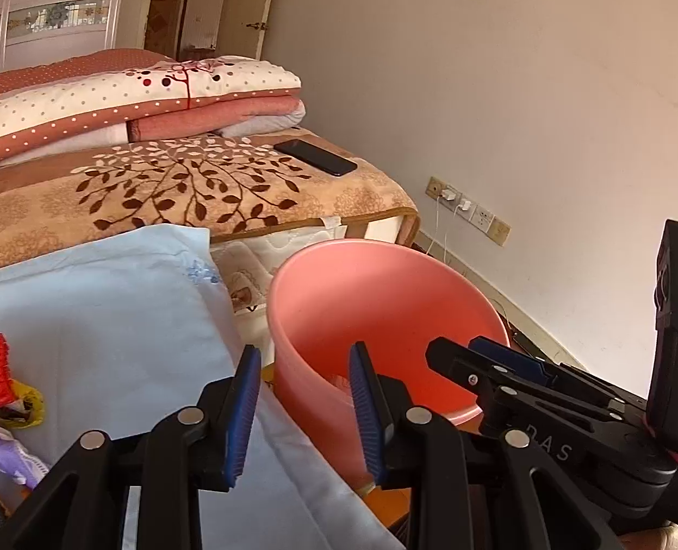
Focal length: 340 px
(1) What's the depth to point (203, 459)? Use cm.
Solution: ~6.5 centimetres
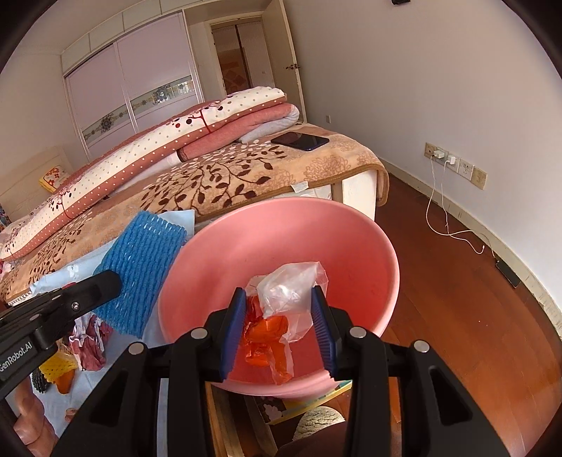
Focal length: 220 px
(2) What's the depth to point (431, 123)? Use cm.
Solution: ~82.5 centimetres
